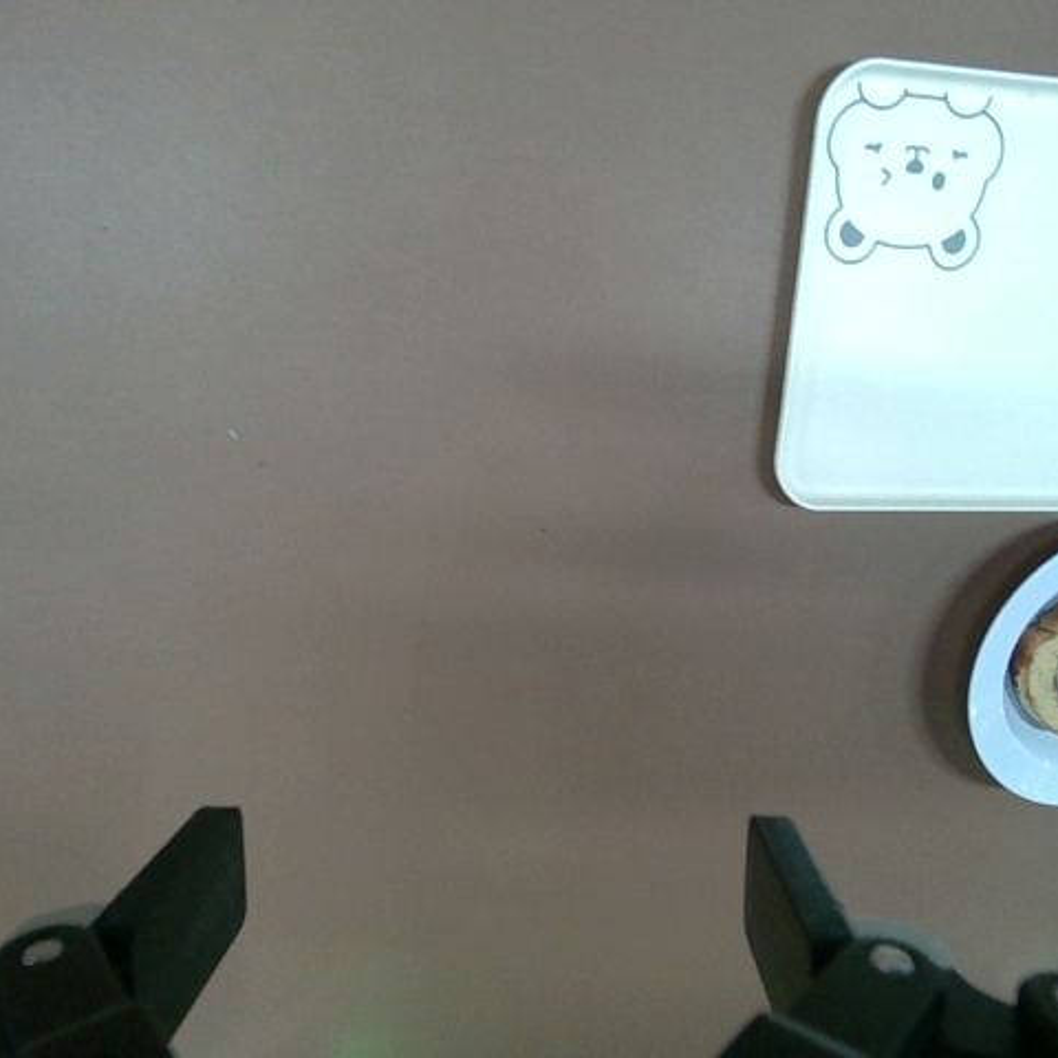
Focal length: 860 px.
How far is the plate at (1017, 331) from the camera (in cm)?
54.1
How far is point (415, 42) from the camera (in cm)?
45.2
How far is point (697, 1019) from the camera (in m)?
0.680
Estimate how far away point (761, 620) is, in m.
0.586
